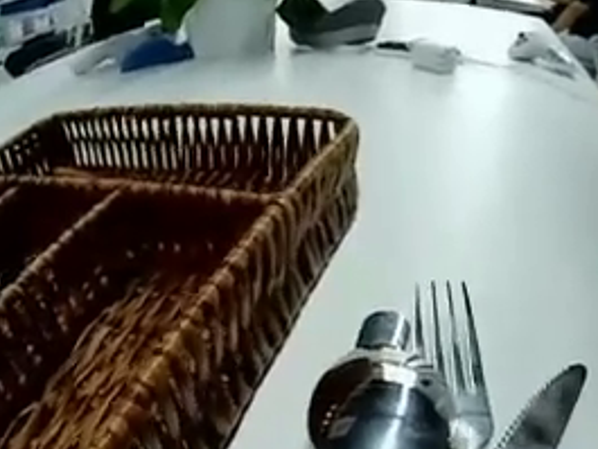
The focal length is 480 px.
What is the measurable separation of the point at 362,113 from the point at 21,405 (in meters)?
0.349

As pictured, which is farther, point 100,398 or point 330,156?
point 330,156

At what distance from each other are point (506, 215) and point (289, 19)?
56.8cm

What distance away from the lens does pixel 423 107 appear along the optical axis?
1.423ft

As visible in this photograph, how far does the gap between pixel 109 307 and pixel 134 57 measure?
0.624 m

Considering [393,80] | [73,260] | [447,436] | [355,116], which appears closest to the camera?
[447,436]

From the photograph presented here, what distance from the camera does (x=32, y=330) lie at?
162 millimetres

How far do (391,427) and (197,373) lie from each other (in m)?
0.057

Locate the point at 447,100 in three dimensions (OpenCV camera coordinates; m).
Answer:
(0.145, -0.132, 0.455)

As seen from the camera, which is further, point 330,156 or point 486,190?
point 486,190

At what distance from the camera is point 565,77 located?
1.990 ft

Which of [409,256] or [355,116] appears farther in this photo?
[355,116]

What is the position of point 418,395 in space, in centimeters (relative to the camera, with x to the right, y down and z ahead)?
(3.4, 4.9, 12.6)

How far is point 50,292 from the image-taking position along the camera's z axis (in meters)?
0.171

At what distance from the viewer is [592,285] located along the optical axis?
0.202 m

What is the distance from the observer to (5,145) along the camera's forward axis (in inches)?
11.83

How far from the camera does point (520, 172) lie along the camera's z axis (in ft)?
1.015

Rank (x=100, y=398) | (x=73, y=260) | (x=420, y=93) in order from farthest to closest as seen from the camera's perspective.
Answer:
(x=420, y=93) > (x=73, y=260) > (x=100, y=398)

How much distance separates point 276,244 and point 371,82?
0.395 m

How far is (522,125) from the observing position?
15.78 inches

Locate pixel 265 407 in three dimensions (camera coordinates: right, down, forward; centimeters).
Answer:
(-1.3, 6.3, 15.6)

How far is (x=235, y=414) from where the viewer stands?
0.490ft

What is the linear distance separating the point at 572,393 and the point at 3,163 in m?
0.373
